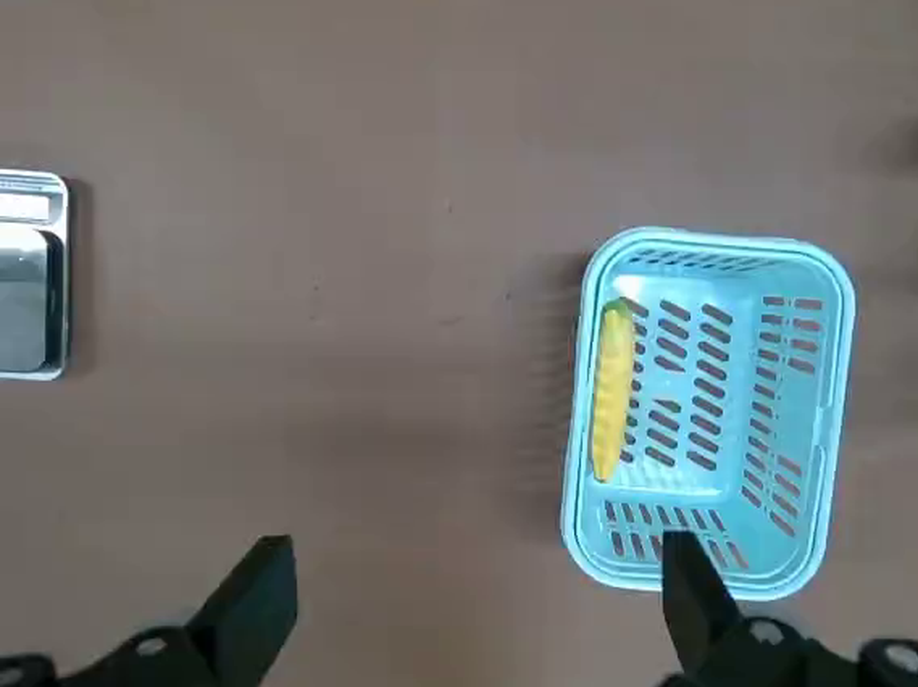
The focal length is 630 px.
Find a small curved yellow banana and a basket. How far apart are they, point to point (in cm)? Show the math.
Small curved yellow banana: pixel (615, 363), depth ≈ 56.5 cm
Basket: pixel (744, 320), depth ≈ 60.6 cm
Gap across the image ≈ 13.8 cm
Depth gap = 60.6 - 56.5 = 4.1 cm
Total distance = √(gap across the image² + depth gap²) = √(13.8² + 4.1²) = 14.4 cm
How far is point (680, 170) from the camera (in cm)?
60.6
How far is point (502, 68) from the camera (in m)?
0.607
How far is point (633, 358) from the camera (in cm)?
57.9
